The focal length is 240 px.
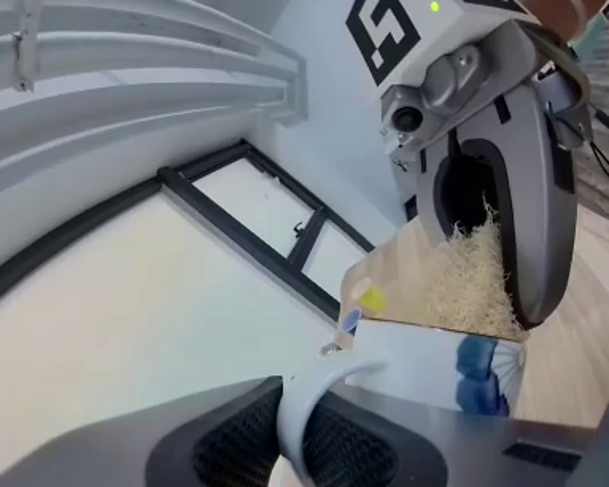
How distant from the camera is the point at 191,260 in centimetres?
103.4

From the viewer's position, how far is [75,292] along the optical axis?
25.15 inches

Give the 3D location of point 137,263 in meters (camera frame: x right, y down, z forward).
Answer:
(-0.693, 0.075, 0.863)

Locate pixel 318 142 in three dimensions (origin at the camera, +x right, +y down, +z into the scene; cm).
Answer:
(16.3, -109.7, 252.6)

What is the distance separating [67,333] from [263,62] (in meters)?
2.146

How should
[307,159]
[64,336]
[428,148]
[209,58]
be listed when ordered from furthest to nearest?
1. [307,159]
2. [209,58]
3. [64,336]
4. [428,148]

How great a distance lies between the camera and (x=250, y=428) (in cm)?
7.1

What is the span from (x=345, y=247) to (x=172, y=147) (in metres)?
1.374

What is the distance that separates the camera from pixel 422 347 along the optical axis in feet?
0.291

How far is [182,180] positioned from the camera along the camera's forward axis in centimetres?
119.4

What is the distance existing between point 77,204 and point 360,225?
6.115 ft

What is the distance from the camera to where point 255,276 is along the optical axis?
3.926ft

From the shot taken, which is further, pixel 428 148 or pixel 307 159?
pixel 307 159

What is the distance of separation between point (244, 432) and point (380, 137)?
2.679 metres

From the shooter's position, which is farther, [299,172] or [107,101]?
[299,172]

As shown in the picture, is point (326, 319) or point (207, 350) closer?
point (207, 350)

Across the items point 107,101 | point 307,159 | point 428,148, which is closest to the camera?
point 428,148

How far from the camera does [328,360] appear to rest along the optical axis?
0.091 metres

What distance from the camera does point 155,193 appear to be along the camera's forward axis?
113.3 centimetres

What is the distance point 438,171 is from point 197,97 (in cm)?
161.2

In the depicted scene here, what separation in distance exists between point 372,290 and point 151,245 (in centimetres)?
93.1

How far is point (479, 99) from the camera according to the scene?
9.6 centimetres

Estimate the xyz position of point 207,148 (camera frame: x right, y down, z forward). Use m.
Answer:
(-0.640, -0.646, 1.490)
